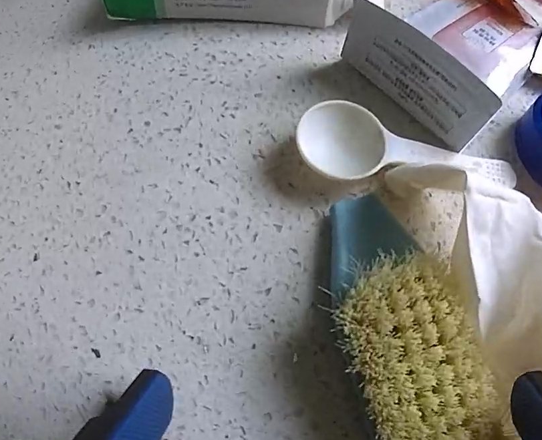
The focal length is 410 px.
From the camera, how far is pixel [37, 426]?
116 mm.
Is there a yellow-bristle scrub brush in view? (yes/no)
Yes.
